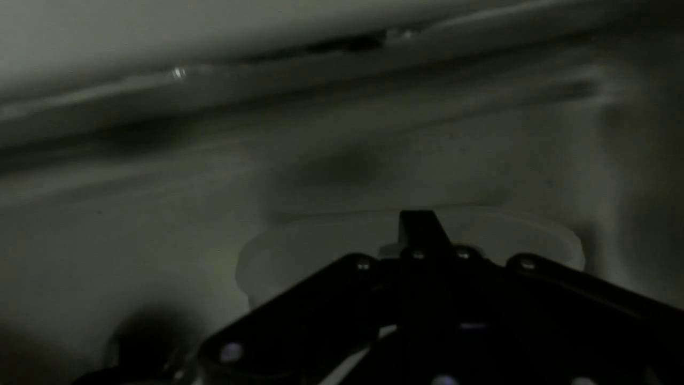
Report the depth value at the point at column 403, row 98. 22.1 cm
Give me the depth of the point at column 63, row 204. 21.6 cm
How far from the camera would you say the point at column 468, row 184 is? 23.9 cm
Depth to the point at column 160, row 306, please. 23.7 cm
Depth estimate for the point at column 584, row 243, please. 25.6 cm
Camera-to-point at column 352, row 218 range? 23.4 cm
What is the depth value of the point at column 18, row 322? 23.0 cm
